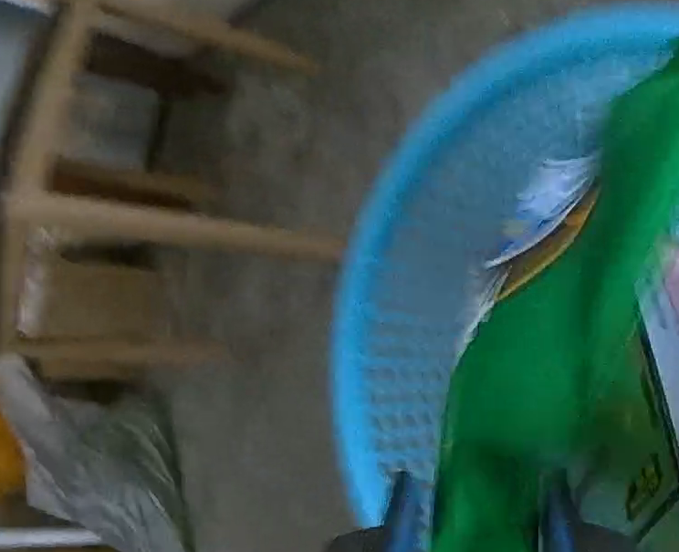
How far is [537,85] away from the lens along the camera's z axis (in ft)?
0.749

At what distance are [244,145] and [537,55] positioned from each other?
83.6 cm

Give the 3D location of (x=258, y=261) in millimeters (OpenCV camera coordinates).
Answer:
(-126, -24, 868)

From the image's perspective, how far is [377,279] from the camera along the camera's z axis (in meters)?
0.308

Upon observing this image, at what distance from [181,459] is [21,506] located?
80.9 cm

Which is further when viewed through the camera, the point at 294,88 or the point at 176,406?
the point at 176,406

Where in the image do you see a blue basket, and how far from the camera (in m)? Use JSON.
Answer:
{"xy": [391, 336], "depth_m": 0.318}

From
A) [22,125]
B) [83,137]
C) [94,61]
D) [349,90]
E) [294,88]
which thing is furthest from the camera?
[83,137]

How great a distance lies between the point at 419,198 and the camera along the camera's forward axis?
28.8 centimetres

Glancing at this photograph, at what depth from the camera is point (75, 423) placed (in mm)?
1261

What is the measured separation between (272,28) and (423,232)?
2.888 feet

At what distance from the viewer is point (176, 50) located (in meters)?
1.271

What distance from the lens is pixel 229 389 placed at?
0.894 meters

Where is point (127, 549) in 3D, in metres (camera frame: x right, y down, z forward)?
(-0.498, 0.562, 1.060)

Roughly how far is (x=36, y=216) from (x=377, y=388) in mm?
389

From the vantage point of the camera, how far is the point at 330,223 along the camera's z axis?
70.9cm

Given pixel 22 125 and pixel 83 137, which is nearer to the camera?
pixel 22 125

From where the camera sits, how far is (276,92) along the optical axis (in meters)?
0.935

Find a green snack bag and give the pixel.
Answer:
(557, 355)
